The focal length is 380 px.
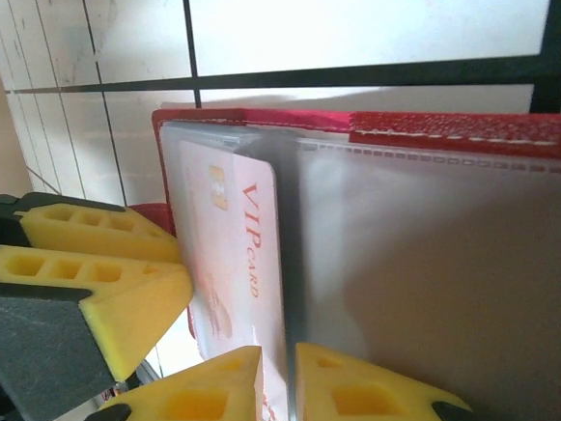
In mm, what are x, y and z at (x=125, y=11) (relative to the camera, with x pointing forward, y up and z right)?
(152, 80, -62)

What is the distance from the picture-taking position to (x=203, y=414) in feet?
0.230

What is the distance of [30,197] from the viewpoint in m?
0.154

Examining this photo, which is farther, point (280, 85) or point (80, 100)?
point (80, 100)

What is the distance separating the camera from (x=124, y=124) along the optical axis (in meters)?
0.186

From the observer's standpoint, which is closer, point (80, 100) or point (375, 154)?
point (375, 154)

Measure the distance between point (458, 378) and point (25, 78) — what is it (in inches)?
16.73

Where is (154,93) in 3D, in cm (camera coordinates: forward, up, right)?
(15.0, 4.6, -5.0)

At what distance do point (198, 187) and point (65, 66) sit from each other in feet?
0.620

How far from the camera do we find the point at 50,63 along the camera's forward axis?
0.266m

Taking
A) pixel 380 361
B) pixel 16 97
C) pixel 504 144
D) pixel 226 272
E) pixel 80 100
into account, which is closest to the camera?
pixel 504 144

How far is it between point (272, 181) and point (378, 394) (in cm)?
4.5

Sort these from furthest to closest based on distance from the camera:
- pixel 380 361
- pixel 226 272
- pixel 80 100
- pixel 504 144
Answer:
pixel 80 100 > pixel 226 272 > pixel 380 361 > pixel 504 144

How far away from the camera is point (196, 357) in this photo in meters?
0.198

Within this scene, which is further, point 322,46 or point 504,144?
point 322,46

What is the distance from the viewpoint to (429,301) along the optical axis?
0.067m

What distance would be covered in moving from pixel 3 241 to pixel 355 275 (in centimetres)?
13.3

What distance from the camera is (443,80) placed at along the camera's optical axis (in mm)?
65

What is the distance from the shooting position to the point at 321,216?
3.25 inches

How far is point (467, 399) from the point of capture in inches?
2.60

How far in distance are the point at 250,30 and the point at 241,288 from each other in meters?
0.067

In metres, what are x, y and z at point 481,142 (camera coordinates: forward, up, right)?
(0.057, 0.010, 0.030)
